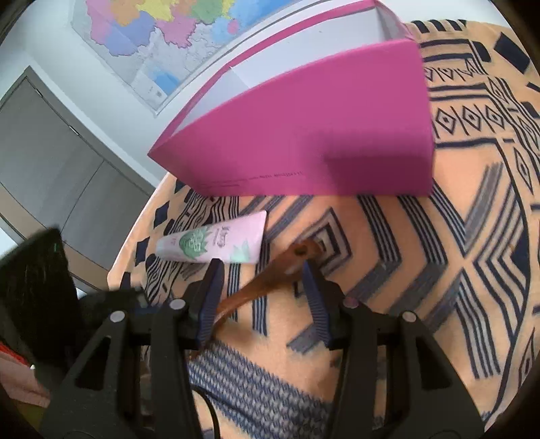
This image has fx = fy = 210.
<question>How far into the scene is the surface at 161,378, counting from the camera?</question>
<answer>Roughly 4.0 centimeters from the viewpoint.</answer>
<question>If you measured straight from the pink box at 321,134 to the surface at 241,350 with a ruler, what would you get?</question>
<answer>roughly 15.6 centimeters</answer>
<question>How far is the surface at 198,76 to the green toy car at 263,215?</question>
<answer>I don't see any green toy car in this image.</answer>
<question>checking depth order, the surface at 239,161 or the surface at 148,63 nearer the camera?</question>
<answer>Going with the surface at 239,161.</answer>
